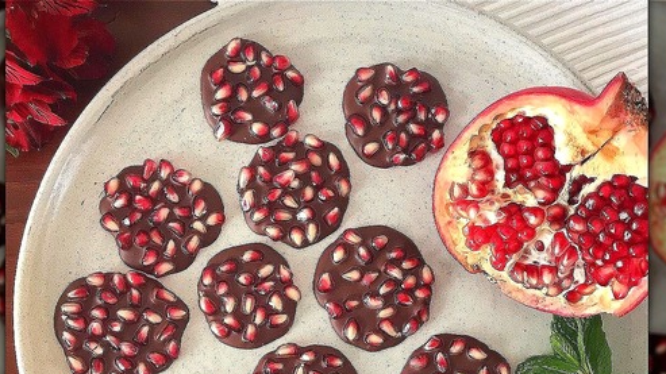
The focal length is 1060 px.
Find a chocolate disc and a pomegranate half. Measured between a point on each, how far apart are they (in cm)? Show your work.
Chocolate disc: pixel (119, 328), depth ≈ 41.6 cm
Pomegranate half: pixel (553, 199), depth ≈ 42.2 cm
Difference in the image plane ≈ 17.9 cm
Depth difference = 42.2 - 41.6 = 0.6 cm
Total distance = √(difference in the image plane² + depth difference²) = √(17.9² + 0.6²) = 17.9 cm
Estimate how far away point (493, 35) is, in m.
0.427
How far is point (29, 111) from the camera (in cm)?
41.0
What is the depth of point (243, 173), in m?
0.423
